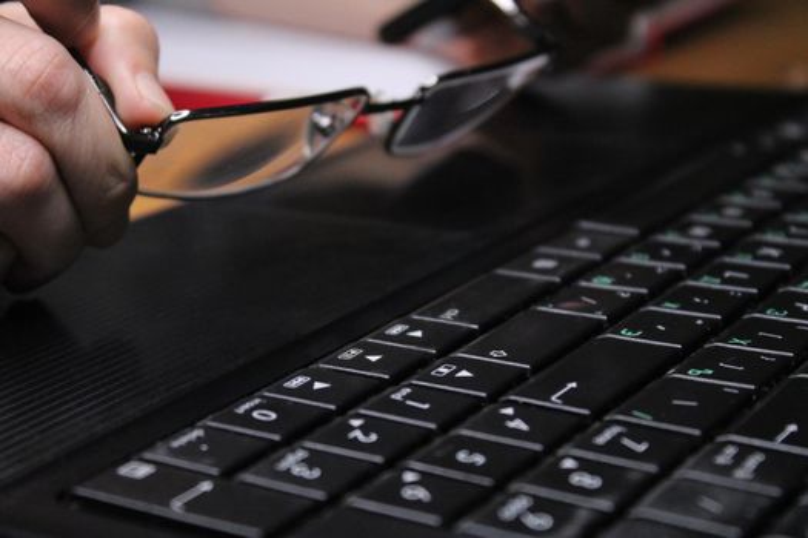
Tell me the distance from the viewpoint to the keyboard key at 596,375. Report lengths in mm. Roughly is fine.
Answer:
376mm
